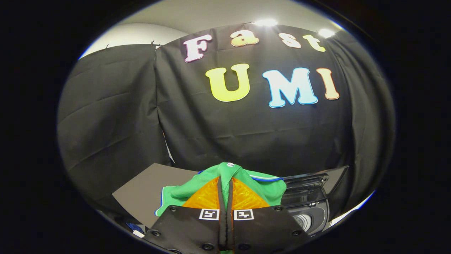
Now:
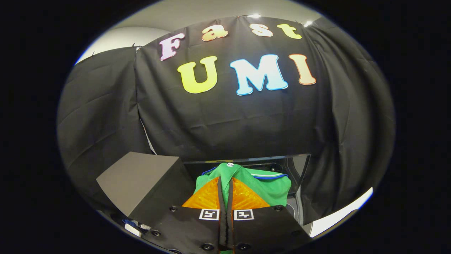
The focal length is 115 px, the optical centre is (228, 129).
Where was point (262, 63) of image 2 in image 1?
[294, 76]
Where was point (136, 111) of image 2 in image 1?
[155, 115]
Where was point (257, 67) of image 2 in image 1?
[290, 79]
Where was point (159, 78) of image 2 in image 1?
[183, 81]
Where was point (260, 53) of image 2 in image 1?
[292, 66]
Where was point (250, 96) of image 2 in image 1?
[282, 109]
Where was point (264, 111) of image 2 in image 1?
[295, 124]
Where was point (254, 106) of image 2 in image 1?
[285, 119]
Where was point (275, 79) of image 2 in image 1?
[307, 94]
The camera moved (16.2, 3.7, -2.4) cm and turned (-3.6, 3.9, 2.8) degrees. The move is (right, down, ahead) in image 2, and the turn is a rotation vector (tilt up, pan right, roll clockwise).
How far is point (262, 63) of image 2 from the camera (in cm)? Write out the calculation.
Match in image 1: (294, 76)
Lens distortion: too large to triangulate
Estimated depth: about 64.2 cm
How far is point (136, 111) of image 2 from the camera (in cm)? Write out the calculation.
Match in image 1: (155, 115)
Lens distortion: too large to triangulate
Estimated depth: about 73.8 cm
